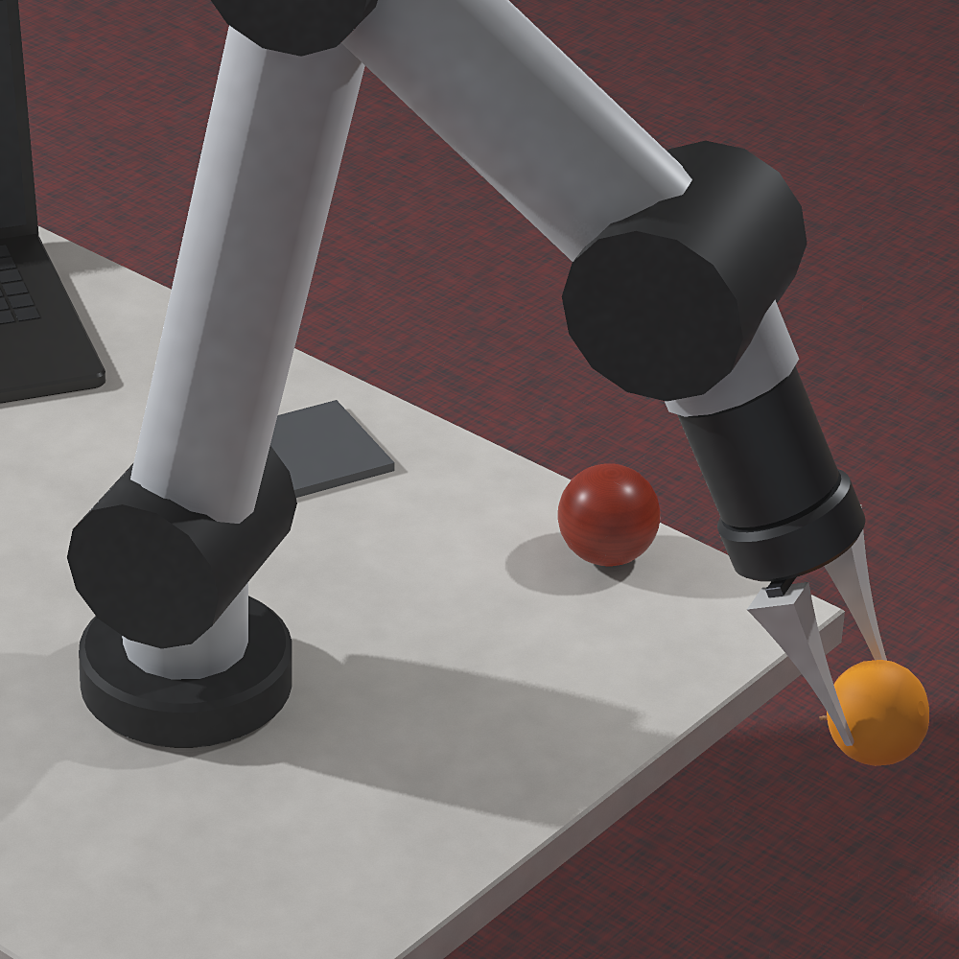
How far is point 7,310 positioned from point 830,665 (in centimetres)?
133.7

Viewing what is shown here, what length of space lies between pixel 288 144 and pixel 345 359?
2.193 meters

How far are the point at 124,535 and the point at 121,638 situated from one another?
4.89 inches

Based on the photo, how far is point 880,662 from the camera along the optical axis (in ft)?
6.361

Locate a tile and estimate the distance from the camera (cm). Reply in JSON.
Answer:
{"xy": [326, 449], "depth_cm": 236.8}

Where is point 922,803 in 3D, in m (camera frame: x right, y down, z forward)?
(0.445, 0.326, 3.390)

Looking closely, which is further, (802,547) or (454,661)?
(454,661)

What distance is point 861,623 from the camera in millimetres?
1957

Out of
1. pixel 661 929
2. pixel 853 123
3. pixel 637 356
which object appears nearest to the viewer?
pixel 637 356

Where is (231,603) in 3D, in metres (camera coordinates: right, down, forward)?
(-0.153, 0.077, 2.084)

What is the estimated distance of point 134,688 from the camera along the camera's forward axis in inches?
82.24

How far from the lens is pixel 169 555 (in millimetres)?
2021

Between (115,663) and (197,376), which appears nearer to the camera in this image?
(197,376)

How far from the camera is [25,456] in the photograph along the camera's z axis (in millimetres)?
2361

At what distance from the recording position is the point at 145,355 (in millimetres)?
2476

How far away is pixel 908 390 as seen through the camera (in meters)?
4.034

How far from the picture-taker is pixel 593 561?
7.395ft

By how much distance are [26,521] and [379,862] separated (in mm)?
426
